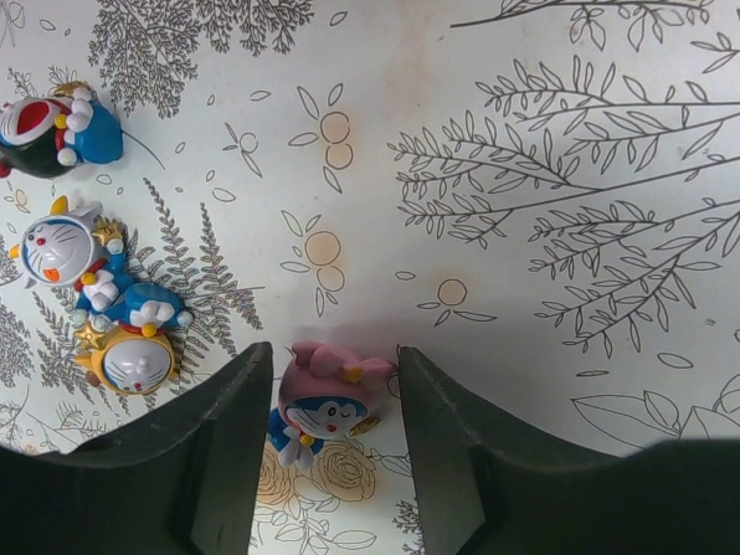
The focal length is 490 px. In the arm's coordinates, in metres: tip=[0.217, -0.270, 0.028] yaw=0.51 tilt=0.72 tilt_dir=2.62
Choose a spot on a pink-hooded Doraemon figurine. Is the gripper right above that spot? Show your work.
Pink-hooded Doraemon figurine: at (333, 390)
Going straight down, the gripper lands at: (334, 357)
Offset right in the image ≈ 0.007 m
Offset up in the image ≈ -0.003 m
Image right, in the arm's axes = (cos(yaw), sin(yaw)) = (cos(0.51), sin(0.51)) = (0.873, 0.488)
Image up, in the arm's axes = (-sin(yaw), cos(yaw)) = (-0.488, 0.873)
Move = offset right · image right + offset up · image up = 0.007 · (0.873, 0.488) + (-0.003) · (-0.488, 0.873) = (0.008, 0.001) m
Target = tip + move = (0.217, -0.270) + (0.008, 0.001) = (0.225, -0.269) m
Distance to move = √(0.008² + 0.001²) = 0.008 m
Lined up (within 0.02 m)? 0.008 < 0.02, so yes
